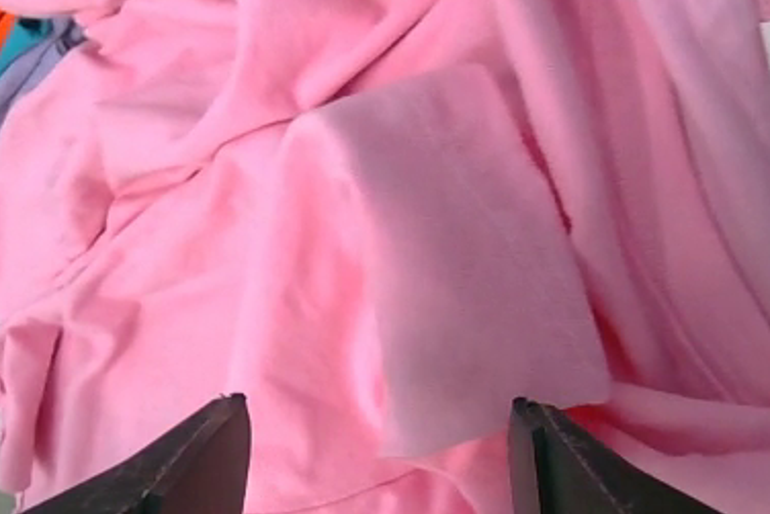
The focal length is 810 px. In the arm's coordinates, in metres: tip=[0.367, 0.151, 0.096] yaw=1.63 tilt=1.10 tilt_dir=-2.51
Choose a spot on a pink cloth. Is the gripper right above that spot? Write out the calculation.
Pink cloth: at (406, 146)
Spot straight below the gripper: (478, 408)
Offset right in the image ≈ -0.018 m
Offset up in the image ≈ 0.056 m
Image right, in the arm's axes = (cos(yaw), sin(yaw)) = (cos(1.63), sin(1.63)) = (-0.059, 0.998)
Image up, in the arm's axes = (-sin(yaw), cos(yaw)) = (-0.998, -0.059)
Move = offset right × image right + offset up × image up = -0.018 × (-0.059, 0.998) + 0.056 × (-0.998, -0.059) = (-0.055, -0.021) m
New position = tip + move = (0.367, 0.151) + (-0.055, -0.021) = (0.312, 0.130) m
Length of the move = √((-0.055)² + (-0.021)²) = 0.059 m
Lined up (within 0.02 m)? 0.059 ≥ 0.02, so no
